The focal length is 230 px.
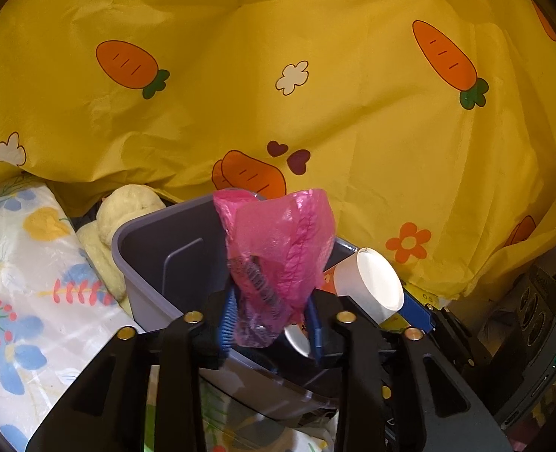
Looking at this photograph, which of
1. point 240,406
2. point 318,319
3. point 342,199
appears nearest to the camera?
point 318,319

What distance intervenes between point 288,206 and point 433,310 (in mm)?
158

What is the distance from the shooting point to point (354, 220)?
399 millimetres

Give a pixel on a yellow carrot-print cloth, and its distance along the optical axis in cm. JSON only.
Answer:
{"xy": [273, 93], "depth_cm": 34.4}

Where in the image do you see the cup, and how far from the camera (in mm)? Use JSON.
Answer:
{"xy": [370, 280], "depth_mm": 136}

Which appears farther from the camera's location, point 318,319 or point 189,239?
point 189,239

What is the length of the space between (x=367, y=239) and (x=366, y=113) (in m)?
0.222

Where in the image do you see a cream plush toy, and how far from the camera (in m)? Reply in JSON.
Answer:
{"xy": [123, 213], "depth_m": 0.284}

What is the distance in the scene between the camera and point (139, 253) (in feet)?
0.623

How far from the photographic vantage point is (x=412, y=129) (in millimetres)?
292

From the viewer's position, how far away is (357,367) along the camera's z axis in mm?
53

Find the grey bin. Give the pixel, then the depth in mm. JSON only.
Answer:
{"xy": [150, 250], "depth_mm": 206}

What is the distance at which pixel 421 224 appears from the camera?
34.1 cm

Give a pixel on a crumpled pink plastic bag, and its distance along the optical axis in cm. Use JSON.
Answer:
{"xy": [280, 243], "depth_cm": 7.5}

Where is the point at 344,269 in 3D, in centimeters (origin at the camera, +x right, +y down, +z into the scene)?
(4.4, 2.9, 14.6)

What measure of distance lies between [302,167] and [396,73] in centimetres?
24.1

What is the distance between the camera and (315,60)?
299 mm

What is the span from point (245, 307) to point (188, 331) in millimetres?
28

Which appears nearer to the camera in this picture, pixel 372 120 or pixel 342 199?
pixel 372 120

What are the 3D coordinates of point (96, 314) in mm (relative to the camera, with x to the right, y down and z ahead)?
(-175, 88, 156)

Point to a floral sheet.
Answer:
(18, 273)

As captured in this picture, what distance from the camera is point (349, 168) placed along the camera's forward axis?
1.207 ft

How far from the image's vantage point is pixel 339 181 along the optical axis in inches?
15.17
